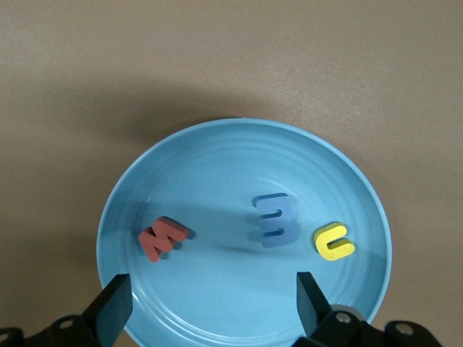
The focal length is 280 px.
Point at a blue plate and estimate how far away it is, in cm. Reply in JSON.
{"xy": [218, 155], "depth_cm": 19.1}
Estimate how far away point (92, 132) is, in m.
0.196
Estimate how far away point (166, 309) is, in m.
0.218
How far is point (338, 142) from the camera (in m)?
0.192
